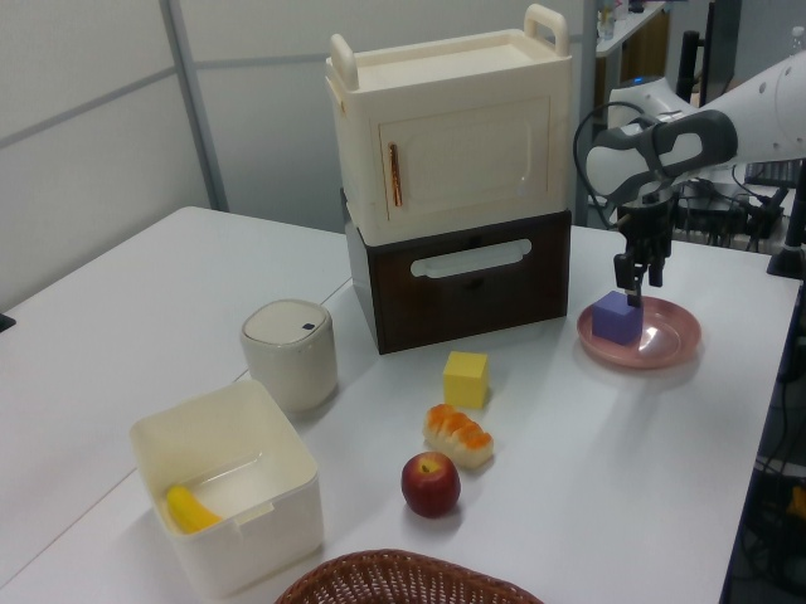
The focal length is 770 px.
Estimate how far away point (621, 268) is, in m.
1.186
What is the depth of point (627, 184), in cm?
98.8
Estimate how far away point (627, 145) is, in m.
0.963
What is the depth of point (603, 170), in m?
1.005
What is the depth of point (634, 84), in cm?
106.5
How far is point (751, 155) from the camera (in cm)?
83.6
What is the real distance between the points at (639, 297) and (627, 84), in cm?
33.6
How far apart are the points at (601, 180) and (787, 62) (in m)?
0.278
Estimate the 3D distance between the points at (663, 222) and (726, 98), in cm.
34.2
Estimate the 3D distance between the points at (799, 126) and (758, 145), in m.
0.059
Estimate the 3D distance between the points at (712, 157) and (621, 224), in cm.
33.0
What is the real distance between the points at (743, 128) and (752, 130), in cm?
0.9
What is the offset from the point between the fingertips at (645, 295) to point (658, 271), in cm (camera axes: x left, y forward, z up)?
-2.2, 0.3, 3.9
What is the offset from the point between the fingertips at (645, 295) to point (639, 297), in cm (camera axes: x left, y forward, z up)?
2.2, -3.9, -0.4
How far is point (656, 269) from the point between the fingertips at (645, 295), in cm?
4.6
